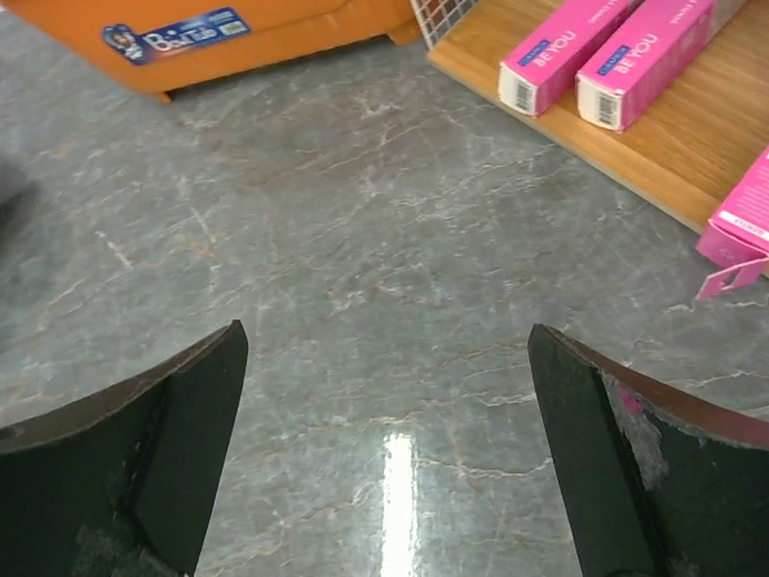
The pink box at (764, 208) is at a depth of twenty-three centimetres.
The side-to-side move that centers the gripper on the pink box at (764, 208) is eighteen centimetres right.
